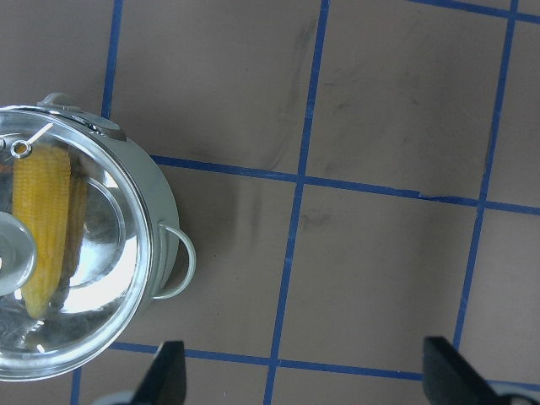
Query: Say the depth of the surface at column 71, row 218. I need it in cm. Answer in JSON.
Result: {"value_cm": 40.6}
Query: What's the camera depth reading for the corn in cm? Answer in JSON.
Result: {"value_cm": 37.9}
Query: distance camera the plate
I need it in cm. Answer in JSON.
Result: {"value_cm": null}
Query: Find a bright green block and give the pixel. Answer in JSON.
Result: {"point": null}
